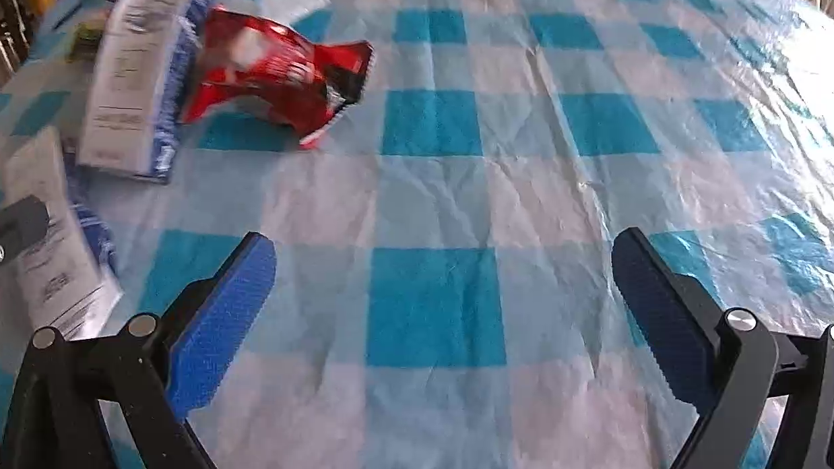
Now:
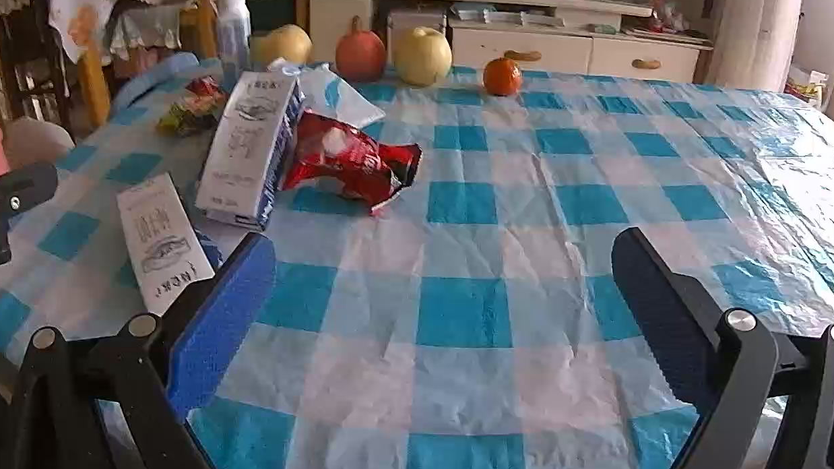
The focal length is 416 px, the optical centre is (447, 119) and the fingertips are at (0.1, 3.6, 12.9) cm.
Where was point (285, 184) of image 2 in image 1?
[190, 113]
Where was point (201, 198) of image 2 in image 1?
[84, 152]
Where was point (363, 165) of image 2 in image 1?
[288, 78]
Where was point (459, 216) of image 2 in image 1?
[426, 144]
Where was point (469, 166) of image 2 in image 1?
[442, 66]
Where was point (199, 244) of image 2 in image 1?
[79, 225]
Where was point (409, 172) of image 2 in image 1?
[355, 83]
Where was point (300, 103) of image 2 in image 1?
[209, 0]
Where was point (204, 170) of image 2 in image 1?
[89, 112]
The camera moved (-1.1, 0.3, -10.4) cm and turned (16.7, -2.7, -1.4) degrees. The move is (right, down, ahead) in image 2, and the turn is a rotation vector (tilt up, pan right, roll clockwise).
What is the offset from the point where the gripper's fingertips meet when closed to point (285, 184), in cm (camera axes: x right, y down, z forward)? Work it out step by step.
In image 1: (190, 113)
Lens distortion: too large to triangulate
Depth by eye ≈ 30.8 cm
Right of the camera ≈ -12.8 cm
Down from the camera ≈ 5.1 cm
Offset = (right, down, depth) - fingertips = (-12.8, 5.1, 30.8) - (0.1, 3.6, 12.9) = (-12.9, 1.5, 17.9) cm
If I closed now, would that point be between the fingertips? no
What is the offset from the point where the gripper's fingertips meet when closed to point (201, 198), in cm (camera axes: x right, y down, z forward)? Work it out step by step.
In image 1: (84, 152)
Lens distortion: too large to triangulate
Depth by eye ≈ 26.4 cm
Right of the camera ≈ -18.1 cm
Down from the camera ≈ 5.8 cm
Offset = (right, down, depth) - fingertips = (-18.1, 5.8, 26.4) - (0.1, 3.6, 12.9) = (-18.2, 2.2, 13.5) cm
If I closed now, would that point be between the fingertips? no
